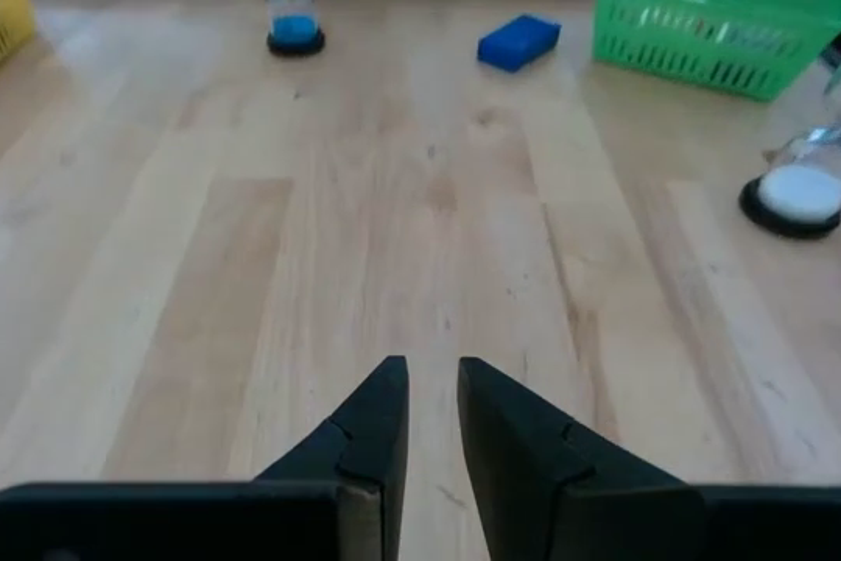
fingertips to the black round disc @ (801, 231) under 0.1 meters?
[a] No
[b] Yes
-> a
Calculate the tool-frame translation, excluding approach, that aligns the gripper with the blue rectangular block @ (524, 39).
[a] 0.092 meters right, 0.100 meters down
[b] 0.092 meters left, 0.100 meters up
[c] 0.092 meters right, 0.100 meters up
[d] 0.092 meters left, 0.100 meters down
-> c
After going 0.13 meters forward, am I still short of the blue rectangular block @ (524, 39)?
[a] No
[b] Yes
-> b
